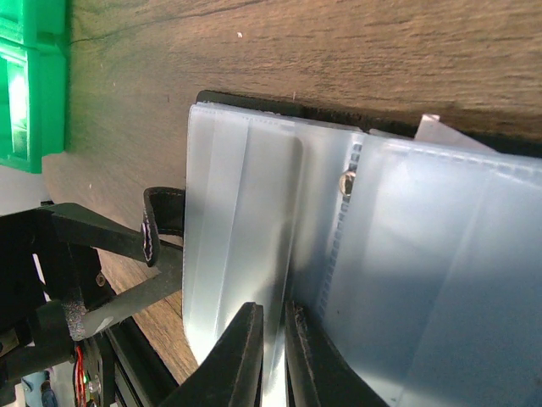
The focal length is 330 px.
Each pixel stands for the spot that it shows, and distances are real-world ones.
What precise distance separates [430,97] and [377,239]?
0.031 meters

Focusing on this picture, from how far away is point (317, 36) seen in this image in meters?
0.086

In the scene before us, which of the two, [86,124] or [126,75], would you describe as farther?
[86,124]

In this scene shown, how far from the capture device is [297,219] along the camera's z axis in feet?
0.275

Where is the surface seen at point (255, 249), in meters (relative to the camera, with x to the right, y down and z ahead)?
(-0.004, 0.013, 0.095)

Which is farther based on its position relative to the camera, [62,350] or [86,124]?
[86,124]

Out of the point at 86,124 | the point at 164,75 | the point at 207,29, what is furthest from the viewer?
the point at 86,124

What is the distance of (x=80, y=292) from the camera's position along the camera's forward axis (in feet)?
0.505

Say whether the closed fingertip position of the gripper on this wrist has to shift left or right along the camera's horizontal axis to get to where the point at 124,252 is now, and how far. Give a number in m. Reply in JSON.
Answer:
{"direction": "left", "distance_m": 0.064}

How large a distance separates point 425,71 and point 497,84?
1.4 centimetres

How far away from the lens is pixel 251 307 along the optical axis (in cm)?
8.7

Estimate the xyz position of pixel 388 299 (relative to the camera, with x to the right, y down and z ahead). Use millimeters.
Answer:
(24, 19, 66)

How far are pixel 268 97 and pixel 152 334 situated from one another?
0.167m

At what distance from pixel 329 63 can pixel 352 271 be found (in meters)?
0.052

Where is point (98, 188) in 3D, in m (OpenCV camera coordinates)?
(-0.137, -0.012, 0.263)

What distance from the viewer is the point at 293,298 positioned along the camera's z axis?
89mm

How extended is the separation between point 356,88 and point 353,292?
47mm

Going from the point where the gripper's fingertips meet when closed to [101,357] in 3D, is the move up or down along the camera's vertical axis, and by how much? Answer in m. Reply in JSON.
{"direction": "down", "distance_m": 0.091}

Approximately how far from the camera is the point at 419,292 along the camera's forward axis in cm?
6.2

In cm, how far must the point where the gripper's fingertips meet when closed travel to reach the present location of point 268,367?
1.4

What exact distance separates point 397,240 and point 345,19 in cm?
5.4

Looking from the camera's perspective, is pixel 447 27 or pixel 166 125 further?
pixel 166 125

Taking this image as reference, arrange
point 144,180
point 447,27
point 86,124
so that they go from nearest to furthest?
1. point 447,27
2. point 144,180
3. point 86,124

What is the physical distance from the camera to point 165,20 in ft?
0.493

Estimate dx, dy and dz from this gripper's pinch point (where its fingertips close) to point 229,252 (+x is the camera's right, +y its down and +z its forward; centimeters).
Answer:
(-1.4, -1.9, 0.8)

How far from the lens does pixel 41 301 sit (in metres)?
0.160

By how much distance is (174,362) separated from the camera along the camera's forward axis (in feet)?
0.588
